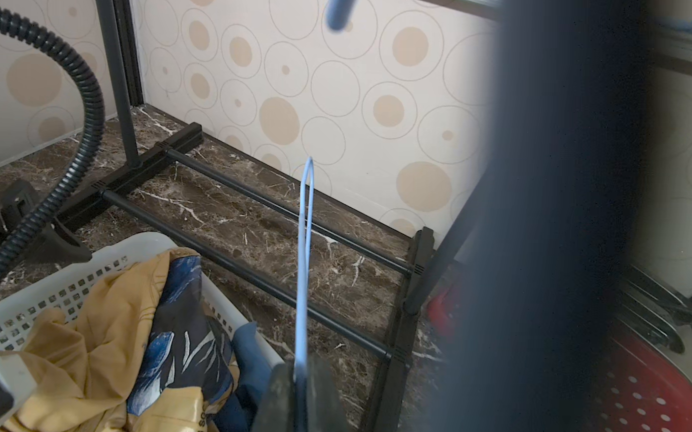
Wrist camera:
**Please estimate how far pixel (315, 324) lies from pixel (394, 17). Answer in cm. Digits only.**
47

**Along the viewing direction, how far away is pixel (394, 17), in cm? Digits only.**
54

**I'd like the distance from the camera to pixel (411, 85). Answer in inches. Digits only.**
23

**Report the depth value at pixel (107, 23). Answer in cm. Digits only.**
43

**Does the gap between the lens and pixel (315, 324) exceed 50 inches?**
No.

